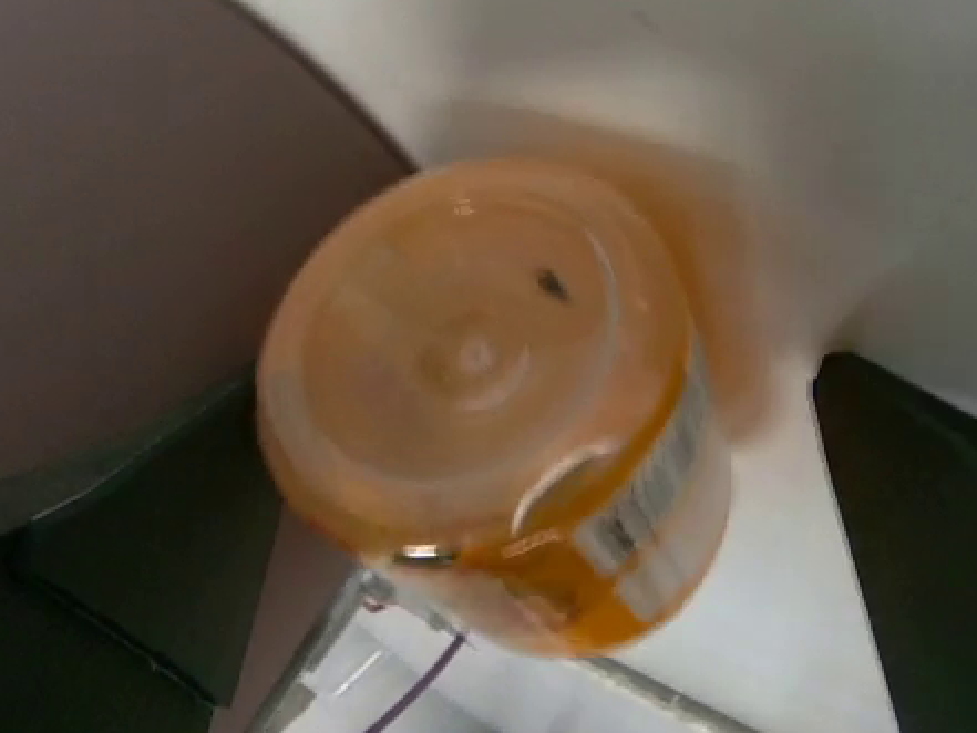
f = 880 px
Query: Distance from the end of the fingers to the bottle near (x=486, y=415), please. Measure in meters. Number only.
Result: 0.045
